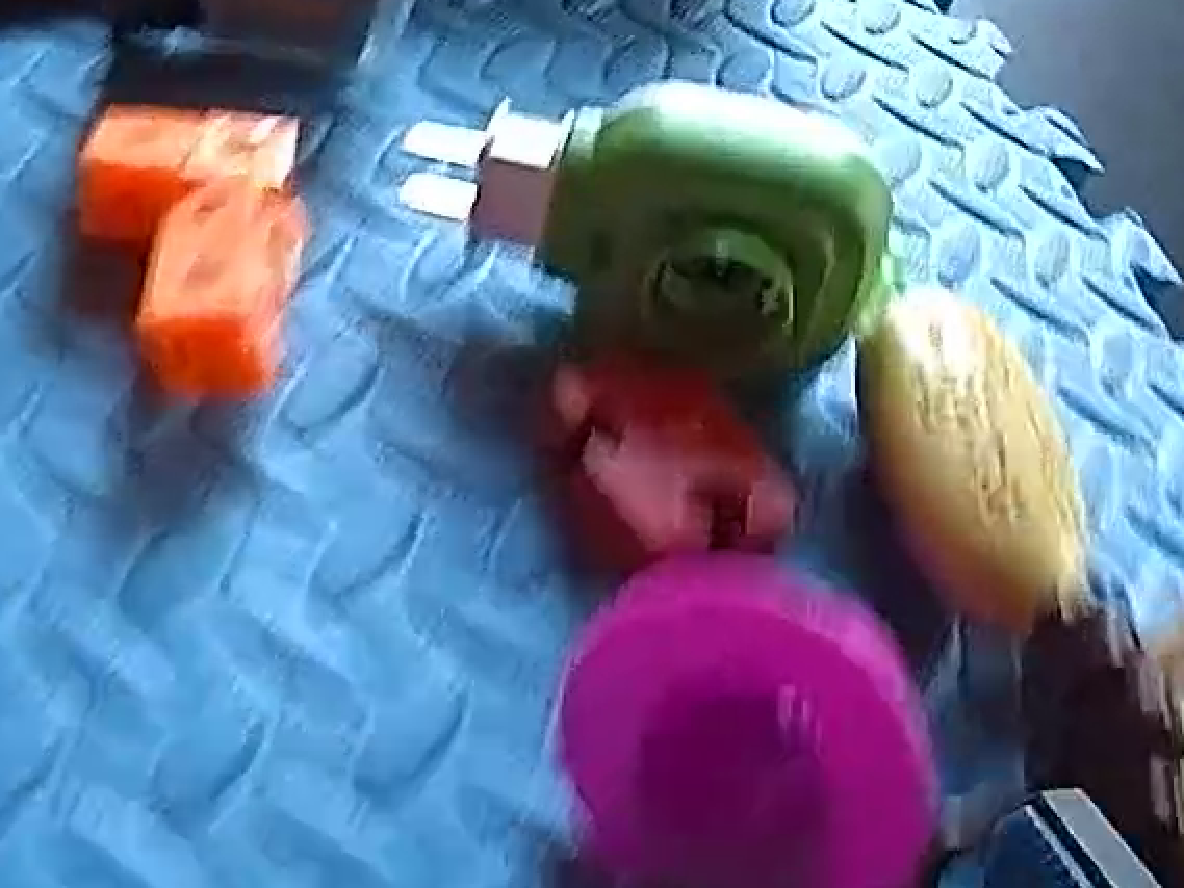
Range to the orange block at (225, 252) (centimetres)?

About 22.2 cm from the camera.

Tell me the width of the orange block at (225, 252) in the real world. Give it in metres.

Best guess: 0.025 m.

